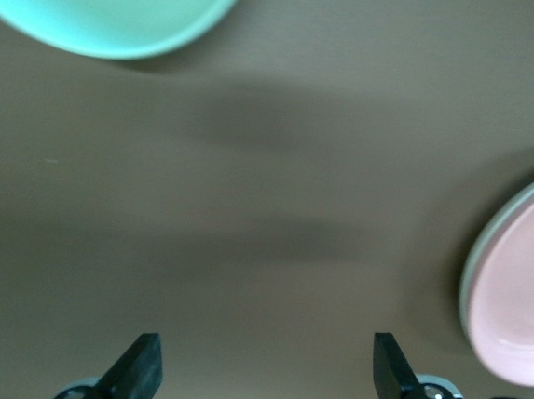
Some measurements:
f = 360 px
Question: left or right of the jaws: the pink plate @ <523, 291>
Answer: Right

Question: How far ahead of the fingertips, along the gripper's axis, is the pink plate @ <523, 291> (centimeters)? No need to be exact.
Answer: 13 centimeters

